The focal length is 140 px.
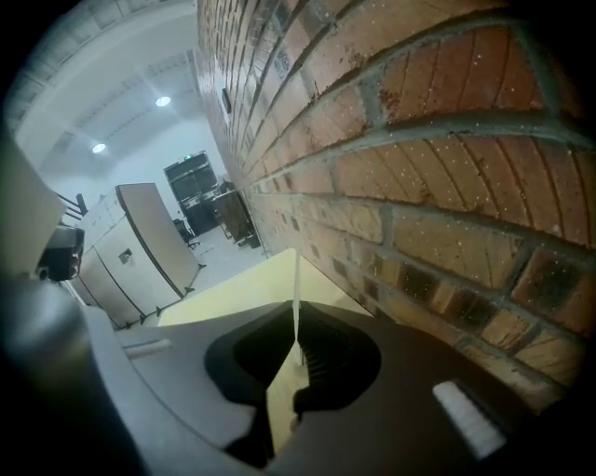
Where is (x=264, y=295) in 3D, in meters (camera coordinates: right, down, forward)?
(-0.092, 0.180, 0.374)

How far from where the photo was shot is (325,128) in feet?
0.46

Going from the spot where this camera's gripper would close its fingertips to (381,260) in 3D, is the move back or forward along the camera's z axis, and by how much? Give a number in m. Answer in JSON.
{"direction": "forward", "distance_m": 0.055}

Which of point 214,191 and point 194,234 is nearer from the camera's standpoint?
point 194,234

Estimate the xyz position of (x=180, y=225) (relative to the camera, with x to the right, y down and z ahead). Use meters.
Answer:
(-4.035, -0.231, 4.027)

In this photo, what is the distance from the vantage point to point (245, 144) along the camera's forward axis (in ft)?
1.65

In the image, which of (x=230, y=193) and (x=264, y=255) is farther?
(x=230, y=193)

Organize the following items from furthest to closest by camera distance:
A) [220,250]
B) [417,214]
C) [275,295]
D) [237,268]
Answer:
[220,250]
[237,268]
[275,295]
[417,214]

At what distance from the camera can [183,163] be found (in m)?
4.06

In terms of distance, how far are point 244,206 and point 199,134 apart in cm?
419.7

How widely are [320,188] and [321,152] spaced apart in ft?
0.19

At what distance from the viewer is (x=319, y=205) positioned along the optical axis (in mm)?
239

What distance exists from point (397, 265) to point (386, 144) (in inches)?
5.02

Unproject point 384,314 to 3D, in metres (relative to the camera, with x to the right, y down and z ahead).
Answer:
(0.150, 0.143, 0.199)

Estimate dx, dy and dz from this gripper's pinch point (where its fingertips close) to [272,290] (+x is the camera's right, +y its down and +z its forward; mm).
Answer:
(-64, 115, 276)

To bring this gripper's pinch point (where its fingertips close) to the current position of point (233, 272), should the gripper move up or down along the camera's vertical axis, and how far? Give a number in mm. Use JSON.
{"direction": "down", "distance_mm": 589}

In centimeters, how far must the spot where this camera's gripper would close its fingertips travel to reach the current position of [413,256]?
12.6

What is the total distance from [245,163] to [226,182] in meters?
3.23

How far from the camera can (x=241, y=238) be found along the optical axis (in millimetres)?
2615

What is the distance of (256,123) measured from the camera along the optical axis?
0.30 meters

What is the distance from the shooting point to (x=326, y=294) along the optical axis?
0.32 metres

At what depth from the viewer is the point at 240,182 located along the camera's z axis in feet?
4.51

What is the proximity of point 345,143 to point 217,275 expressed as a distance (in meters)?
2.53

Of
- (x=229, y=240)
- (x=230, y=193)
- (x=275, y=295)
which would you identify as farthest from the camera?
(x=229, y=240)

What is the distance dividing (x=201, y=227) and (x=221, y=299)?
5605mm

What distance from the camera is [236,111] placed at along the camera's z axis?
406mm

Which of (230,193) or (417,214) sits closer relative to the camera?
(417,214)
